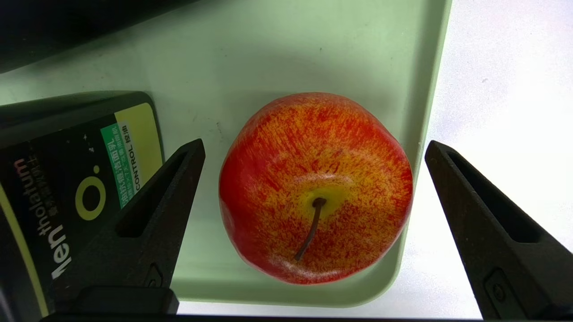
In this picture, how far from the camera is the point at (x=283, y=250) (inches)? 4.1 inches
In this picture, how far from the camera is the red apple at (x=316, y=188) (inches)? 3.9 inches
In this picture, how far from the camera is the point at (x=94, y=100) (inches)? 4.6 inches
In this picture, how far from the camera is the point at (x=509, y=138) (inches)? 6.4 inches
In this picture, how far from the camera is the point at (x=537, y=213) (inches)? 7.0 inches
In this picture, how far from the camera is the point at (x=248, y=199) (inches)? 3.9 inches
